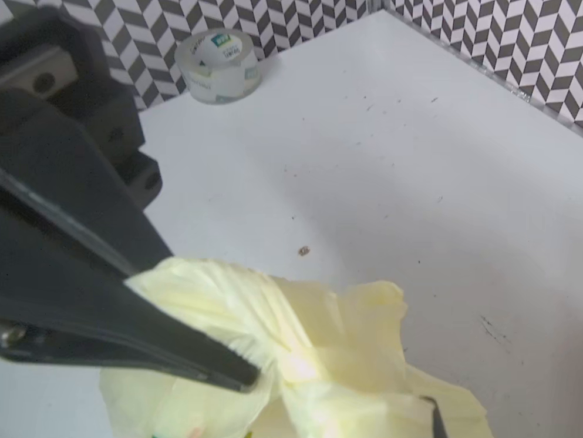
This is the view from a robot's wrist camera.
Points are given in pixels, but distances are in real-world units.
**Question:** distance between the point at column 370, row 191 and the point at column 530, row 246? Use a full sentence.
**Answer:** A straight line from the point at column 370, row 191 to the point at column 530, row 246 would be 18.8 cm long.

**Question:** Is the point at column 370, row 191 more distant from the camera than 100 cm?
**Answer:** No.

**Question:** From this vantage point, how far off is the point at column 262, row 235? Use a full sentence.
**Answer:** The distance between the lens and the point at column 262, row 235 is 45.3 cm.

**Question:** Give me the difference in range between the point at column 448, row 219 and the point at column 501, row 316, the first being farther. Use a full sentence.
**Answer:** The extra depth of the point at column 448, row 219 over the point at column 501, row 316 is 7.7 cm.

